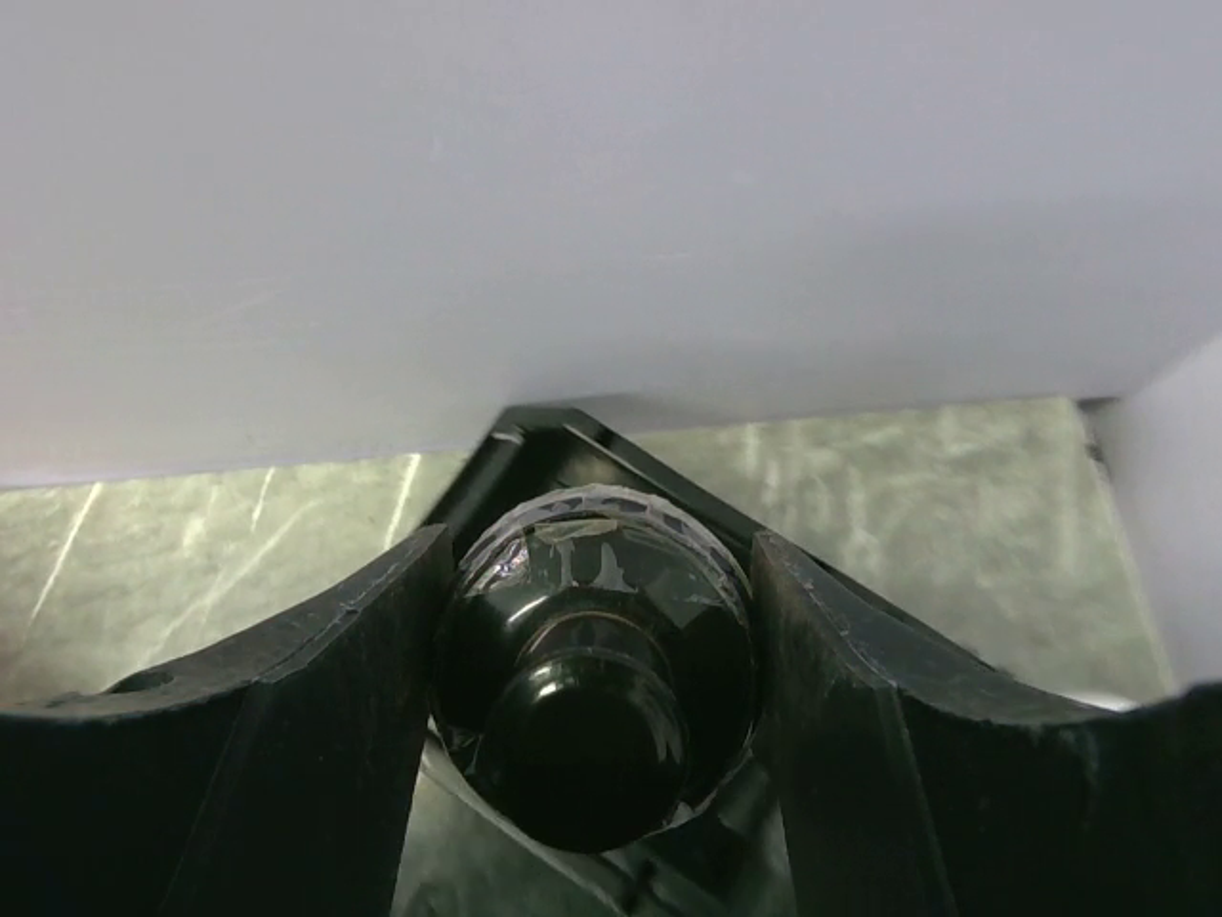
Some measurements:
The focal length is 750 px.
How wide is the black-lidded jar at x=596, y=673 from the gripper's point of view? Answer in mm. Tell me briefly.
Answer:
The black-lidded jar at x=596, y=673: about 53mm.
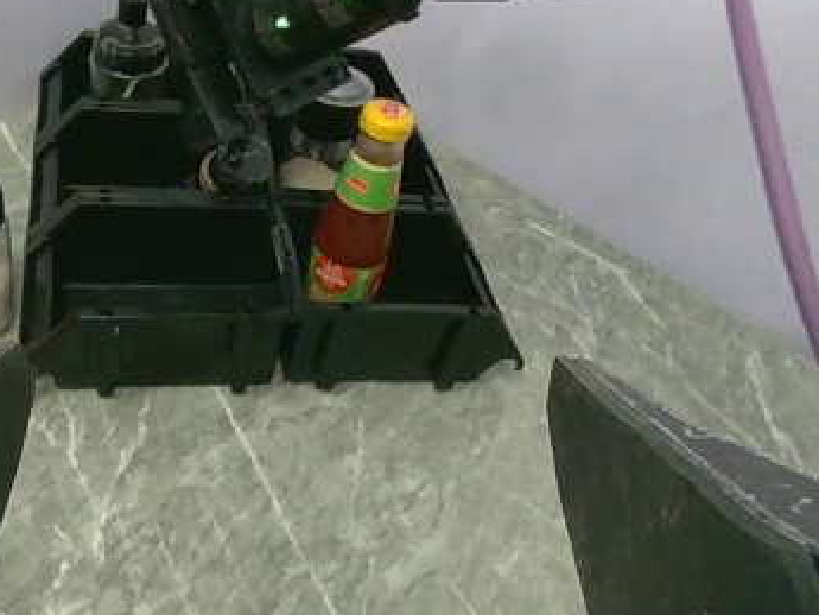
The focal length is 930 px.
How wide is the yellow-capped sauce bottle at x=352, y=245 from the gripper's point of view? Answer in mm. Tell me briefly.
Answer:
The yellow-capped sauce bottle at x=352, y=245: about 42mm.
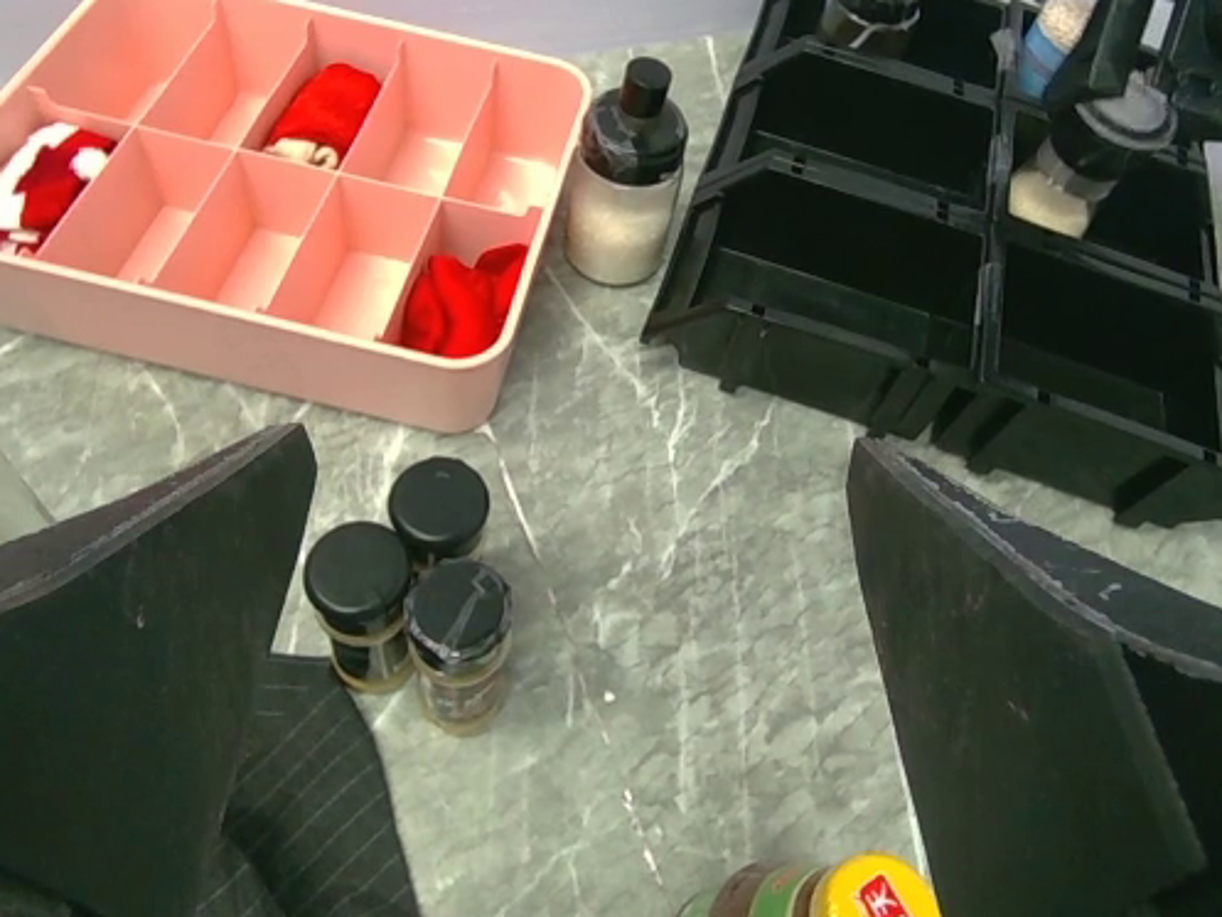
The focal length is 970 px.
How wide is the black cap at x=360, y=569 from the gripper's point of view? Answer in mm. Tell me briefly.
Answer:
The black cap at x=360, y=569: about 38mm.
